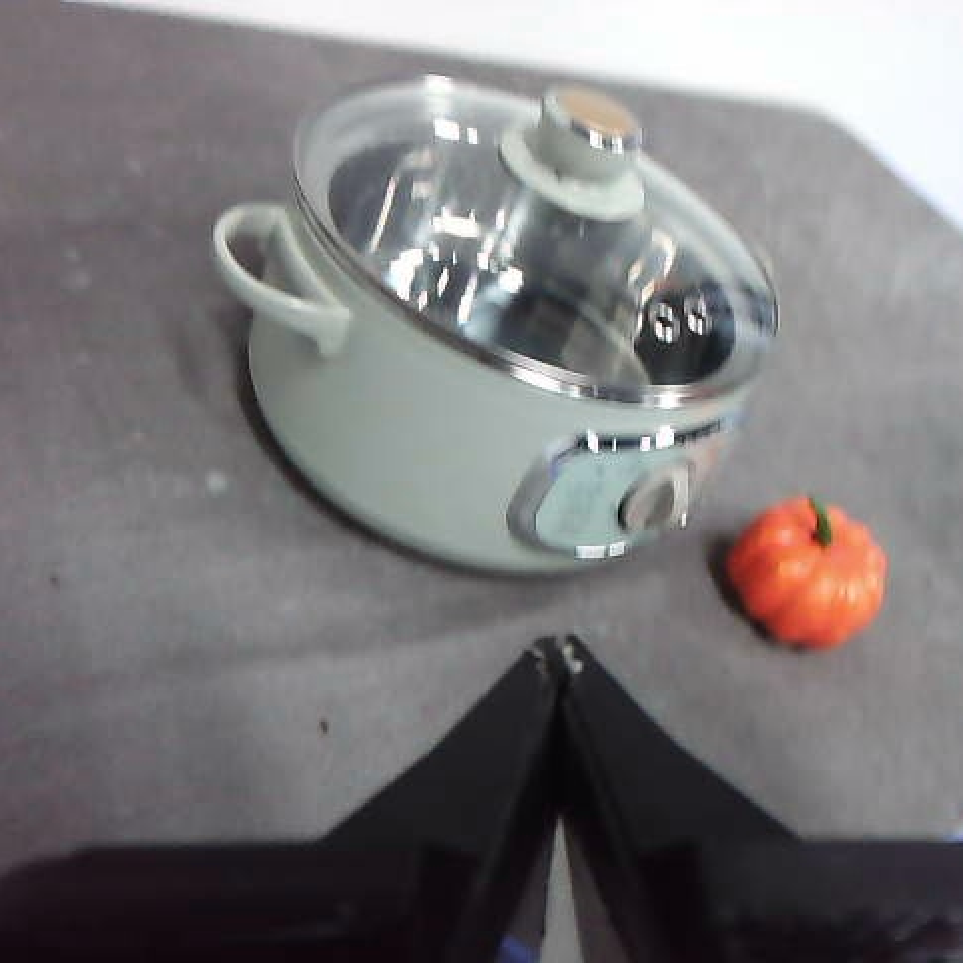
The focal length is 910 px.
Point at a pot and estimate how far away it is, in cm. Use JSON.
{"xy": [442, 402], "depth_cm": 35.9}
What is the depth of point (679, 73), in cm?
107.6
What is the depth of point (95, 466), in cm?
41.2
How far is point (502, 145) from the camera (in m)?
0.403
